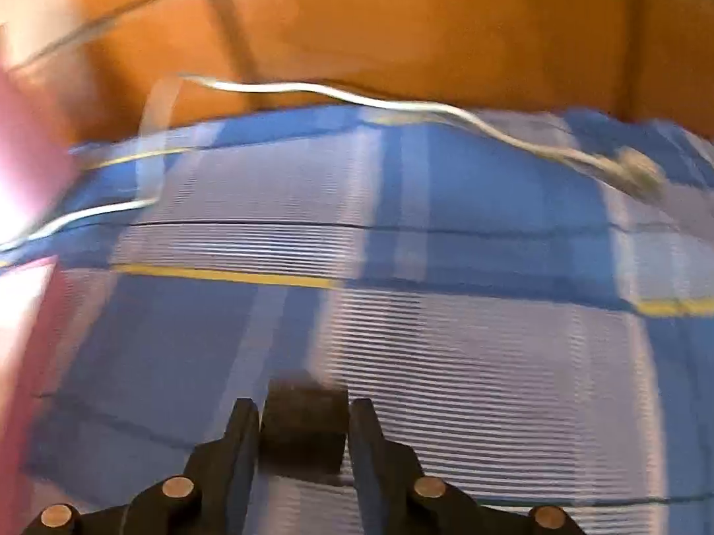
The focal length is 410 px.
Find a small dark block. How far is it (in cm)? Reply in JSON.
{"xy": [303, 427], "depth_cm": 11.1}
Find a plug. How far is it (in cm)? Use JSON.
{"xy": [633, 170], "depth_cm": 20.4}
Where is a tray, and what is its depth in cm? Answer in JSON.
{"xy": [13, 369], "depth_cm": 20.3}
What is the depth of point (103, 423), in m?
0.20
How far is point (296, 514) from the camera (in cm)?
15.6
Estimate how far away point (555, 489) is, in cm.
13.3
